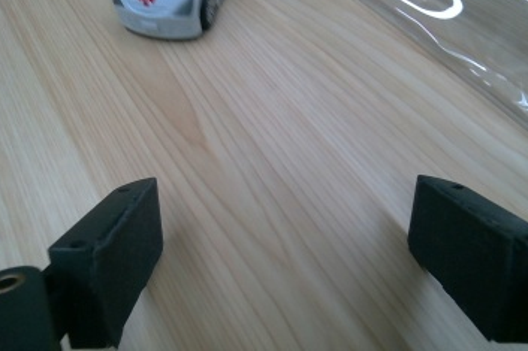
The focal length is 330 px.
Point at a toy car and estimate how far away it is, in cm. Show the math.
Pixel: (165, 11)
Edge pixels: (120, 16), (216, 16)
Size in pixels = 216 - 120 = 96 px
Real size ≈ 4.1 cm
Depth = focal length * real size / size in pixels = 330 * 4.1 / 96 = 14.1 cm
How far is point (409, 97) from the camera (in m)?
0.13
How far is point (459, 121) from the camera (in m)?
0.12
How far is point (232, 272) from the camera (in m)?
0.10
